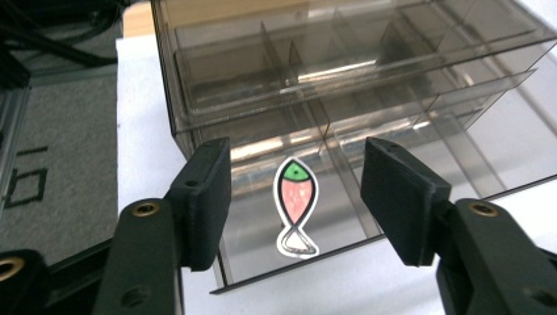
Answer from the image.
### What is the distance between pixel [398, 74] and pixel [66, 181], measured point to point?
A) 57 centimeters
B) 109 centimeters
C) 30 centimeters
B

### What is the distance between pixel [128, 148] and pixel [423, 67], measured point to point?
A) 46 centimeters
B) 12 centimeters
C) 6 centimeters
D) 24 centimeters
D

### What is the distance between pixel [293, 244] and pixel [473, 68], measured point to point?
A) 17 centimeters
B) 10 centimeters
A

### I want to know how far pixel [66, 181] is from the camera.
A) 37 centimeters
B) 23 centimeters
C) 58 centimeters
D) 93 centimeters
D

